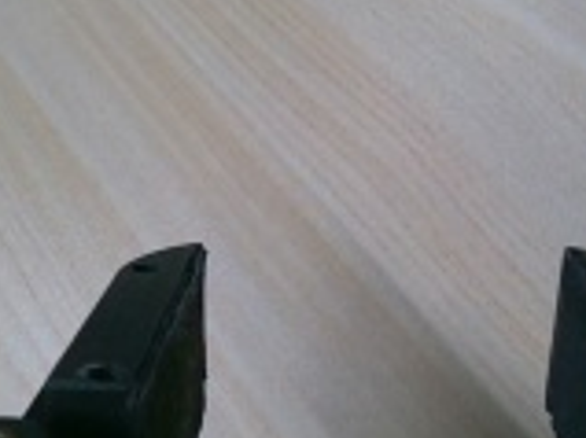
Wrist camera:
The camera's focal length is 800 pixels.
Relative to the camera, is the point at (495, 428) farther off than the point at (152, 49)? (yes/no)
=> No
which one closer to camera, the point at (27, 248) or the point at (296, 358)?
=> Of the point at (27, 248) and the point at (296, 358), nearest the camera position is the point at (296, 358).
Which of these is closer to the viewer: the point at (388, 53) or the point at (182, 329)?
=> When the point at (388, 53) and the point at (182, 329) are compared by distance to the camera, the closer is the point at (182, 329).
